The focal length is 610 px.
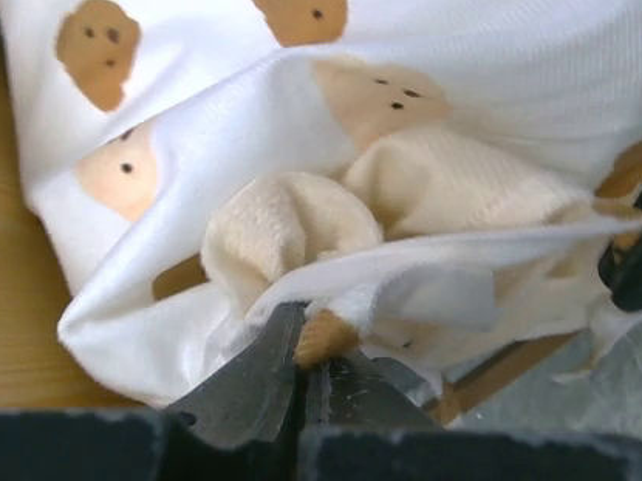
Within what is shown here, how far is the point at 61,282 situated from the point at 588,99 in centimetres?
19.2

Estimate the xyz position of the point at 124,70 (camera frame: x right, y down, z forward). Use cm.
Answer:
(-6.6, -5.7, 20.4)

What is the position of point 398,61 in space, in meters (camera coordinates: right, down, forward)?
(0.019, -0.043, 0.145)

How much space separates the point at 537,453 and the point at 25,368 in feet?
0.597

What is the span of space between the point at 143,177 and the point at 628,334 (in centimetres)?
28.1

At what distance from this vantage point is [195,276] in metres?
0.159

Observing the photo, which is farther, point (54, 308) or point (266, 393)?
point (54, 308)

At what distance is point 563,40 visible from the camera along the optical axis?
0.445 ft

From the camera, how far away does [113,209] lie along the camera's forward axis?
0.177 meters

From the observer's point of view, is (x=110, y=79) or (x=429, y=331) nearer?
(x=429, y=331)

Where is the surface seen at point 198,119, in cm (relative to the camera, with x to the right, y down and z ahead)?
(-3.0, -3.0, 15.0)

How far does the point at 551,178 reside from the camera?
0.131 metres

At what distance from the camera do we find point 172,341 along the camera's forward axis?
0.155 meters

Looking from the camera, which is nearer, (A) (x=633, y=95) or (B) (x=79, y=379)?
(A) (x=633, y=95)

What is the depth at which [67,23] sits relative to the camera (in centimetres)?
21.8

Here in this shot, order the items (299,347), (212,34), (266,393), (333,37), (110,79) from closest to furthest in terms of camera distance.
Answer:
(266,393) → (299,347) → (333,37) → (212,34) → (110,79)

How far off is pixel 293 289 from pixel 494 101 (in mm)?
67

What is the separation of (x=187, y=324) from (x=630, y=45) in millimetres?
123

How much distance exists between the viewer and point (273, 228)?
0.465 ft

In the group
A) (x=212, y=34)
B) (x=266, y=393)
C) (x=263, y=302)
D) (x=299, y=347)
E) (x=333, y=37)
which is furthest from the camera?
(x=212, y=34)

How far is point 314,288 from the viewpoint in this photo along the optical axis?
130mm

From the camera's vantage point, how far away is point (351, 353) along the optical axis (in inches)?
4.11

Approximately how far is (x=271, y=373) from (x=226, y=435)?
0.085 feet
